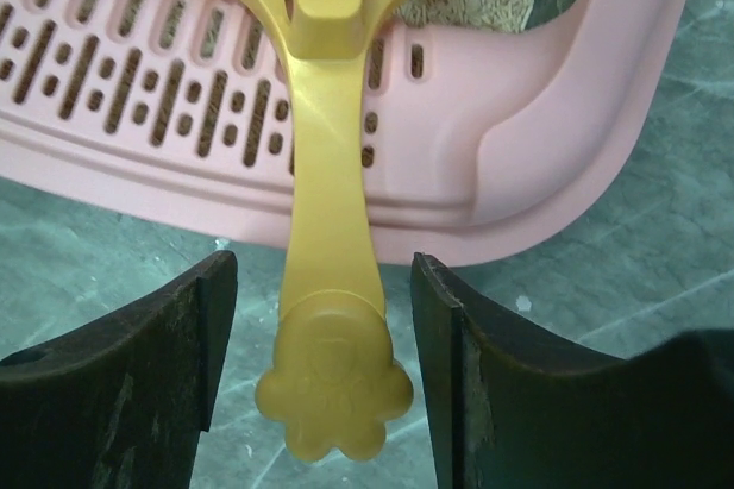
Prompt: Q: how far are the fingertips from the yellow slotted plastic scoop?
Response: I'd put it at 3.5 centimetres.

